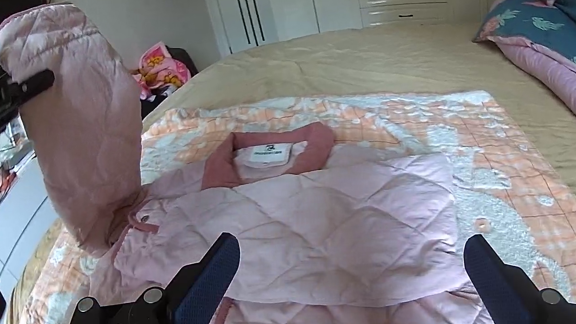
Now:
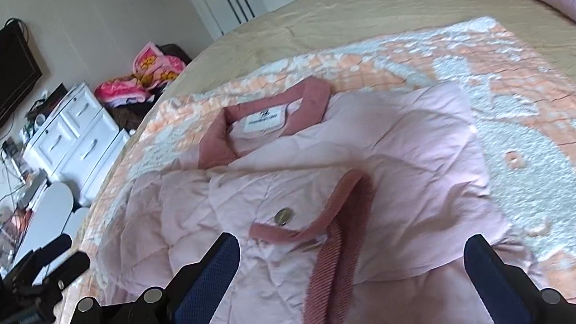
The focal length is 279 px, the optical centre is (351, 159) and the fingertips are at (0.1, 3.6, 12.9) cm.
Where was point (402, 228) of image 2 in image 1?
[382, 268]
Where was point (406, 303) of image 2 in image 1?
out of view
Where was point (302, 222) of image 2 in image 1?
[296, 249]
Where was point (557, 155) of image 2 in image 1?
[520, 226]
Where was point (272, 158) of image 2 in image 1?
[276, 192]
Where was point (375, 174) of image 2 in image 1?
[366, 222]
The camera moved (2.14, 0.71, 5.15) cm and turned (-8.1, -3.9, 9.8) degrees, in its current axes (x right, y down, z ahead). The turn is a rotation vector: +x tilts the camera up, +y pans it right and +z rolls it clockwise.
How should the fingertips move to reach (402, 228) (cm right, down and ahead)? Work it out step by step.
In image 1: (382, 268)
Lens distortion: too large to triangulate
Estimated depth ~ 19.6 cm
Right of the camera ~ 3.7 cm
Down from the camera ~ 5.0 cm
Offset = (right, down, depth) - fingertips = (3.7, 5.0, 19.6) - (0.1, 3.6, 12.9) = (3.6, 1.4, 6.7) cm
Is that point where the fingertips would close? no
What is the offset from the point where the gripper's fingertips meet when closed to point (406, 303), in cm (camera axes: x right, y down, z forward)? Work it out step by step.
In image 1: out of view, so can't triangulate
Estimated depth ~ 17.3 cm
Right of the camera ~ 3.8 cm
Down from the camera ~ 10.0 cm
Offset = (right, down, depth) - fingertips = (3.8, 10.0, 17.3) - (0.1, 3.6, 12.9) = (3.7, 6.4, 4.4) cm
Is that point where the fingertips would close? no
